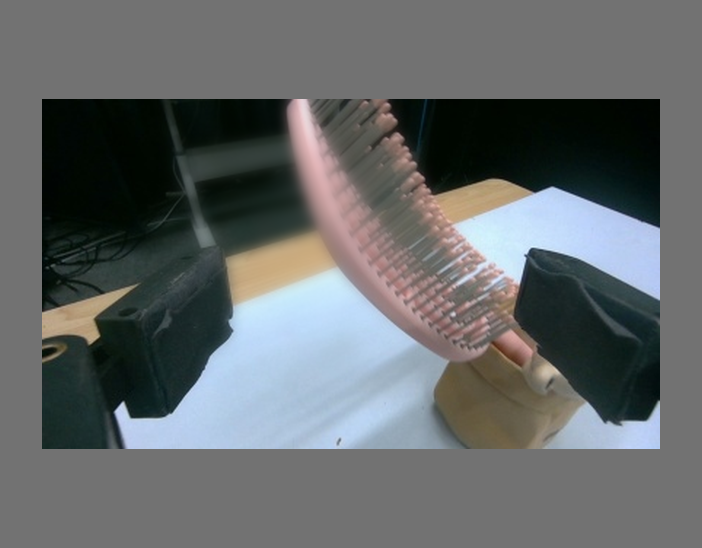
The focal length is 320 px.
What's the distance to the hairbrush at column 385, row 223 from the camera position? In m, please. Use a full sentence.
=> From the lens, the hairbrush at column 385, row 223 is about 0.094m away.
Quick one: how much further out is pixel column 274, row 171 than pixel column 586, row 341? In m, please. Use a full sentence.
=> With pixel column 586, row 341 set to zero depth, pixel column 274, row 171 sits at 1.960m.
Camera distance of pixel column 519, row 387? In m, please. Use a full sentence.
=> The estimated depth of pixel column 519, row 387 from the camera is 0.149m.
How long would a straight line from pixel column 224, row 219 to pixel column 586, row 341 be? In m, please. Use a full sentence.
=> The real-world distance between pixel column 224, row 219 and pixel column 586, row 341 is approximately 1.772m.
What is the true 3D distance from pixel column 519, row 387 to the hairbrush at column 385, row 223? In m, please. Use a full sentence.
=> Going straight from pixel column 519, row 387 to the hairbrush at column 385, row 223 covers 0.112m.
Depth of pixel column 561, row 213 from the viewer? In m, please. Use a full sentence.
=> The depth of pixel column 561, row 213 is 0.442m.
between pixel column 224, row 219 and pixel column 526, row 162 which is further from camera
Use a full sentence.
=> Between pixel column 224, row 219 and pixel column 526, row 162, the one lying at greater depth is pixel column 224, row 219.
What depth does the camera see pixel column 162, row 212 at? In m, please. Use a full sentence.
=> The camera depth at pixel column 162, row 212 is 1.687m.
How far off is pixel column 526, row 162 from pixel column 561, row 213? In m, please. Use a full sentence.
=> Between pixel column 561, row 213 and pixel column 526, row 162, the distance is 0.817m.
